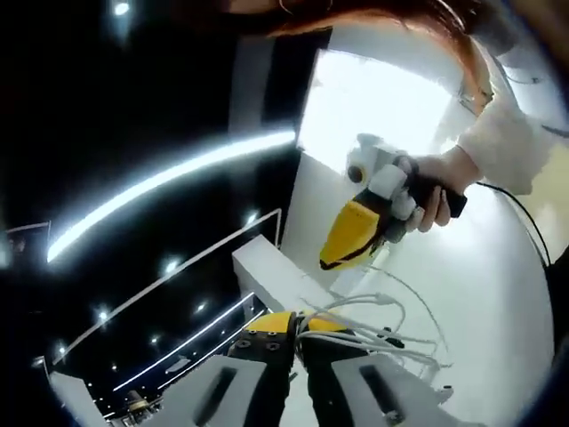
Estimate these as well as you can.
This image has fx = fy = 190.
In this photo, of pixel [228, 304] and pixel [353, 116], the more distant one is pixel [228, 304].
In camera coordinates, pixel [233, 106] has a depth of 1.75 meters.
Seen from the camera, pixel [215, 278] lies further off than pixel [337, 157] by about 0.78 meters.
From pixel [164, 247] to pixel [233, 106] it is 2.00 meters.
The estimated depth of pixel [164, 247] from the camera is 2.10 meters.
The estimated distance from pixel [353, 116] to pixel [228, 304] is 4.50 meters.
